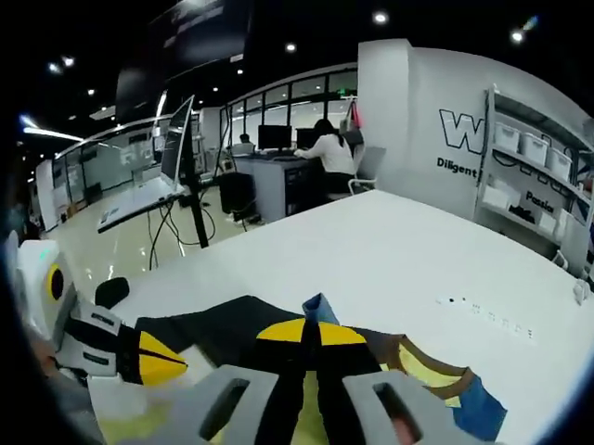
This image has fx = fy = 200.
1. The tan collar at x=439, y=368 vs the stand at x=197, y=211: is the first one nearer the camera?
yes
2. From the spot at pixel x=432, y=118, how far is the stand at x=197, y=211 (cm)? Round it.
Best guess: 259 cm.
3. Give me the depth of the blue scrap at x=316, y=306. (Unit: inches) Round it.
5 in from the camera.
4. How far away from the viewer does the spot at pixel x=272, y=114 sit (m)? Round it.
4.15 m.
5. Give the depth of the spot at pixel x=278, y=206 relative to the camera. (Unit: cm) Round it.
I'd estimate 215 cm.
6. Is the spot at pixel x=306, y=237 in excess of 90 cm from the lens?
no
